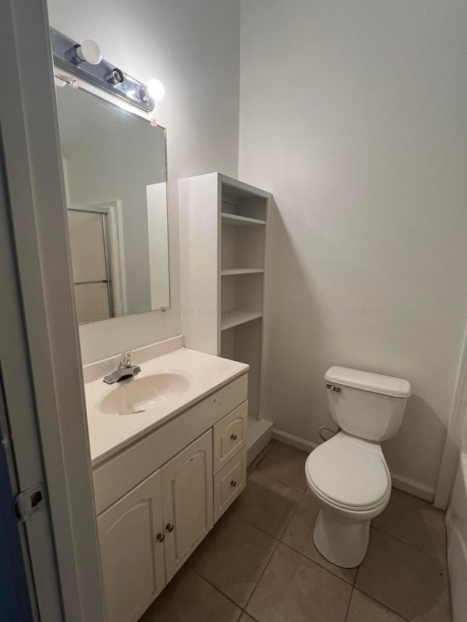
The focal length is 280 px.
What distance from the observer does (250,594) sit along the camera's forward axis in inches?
46.9

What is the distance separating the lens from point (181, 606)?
45.2 inches

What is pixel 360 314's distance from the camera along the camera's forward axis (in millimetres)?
1708

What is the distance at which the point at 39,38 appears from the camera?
1.40 ft

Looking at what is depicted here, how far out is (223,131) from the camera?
1.80 m

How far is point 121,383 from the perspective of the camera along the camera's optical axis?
1236 mm

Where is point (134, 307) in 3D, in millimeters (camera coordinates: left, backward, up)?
(491, -1410, 18)

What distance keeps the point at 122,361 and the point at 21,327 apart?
2.85ft

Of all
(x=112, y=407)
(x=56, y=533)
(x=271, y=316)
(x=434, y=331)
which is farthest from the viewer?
(x=271, y=316)

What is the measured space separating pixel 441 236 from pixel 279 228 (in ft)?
2.94

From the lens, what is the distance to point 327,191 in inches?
67.0

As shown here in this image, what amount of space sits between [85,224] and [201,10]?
4.62ft

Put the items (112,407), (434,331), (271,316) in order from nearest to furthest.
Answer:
(112,407), (434,331), (271,316)

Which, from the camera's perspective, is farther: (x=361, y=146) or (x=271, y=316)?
(x=271, y=316)

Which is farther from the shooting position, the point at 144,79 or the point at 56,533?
the point at 144,79

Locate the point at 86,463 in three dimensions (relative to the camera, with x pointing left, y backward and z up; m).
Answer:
(0.31, -0.59, -0.32)

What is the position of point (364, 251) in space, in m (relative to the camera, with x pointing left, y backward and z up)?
(-0.76, -1.64, 0.35)

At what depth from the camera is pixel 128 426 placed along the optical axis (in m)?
0.92

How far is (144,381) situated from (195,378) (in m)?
0.25

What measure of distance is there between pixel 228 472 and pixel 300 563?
0.51 metres

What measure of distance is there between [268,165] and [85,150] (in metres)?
1.15

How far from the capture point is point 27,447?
0.47 metres

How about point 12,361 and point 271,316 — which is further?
point 271,316
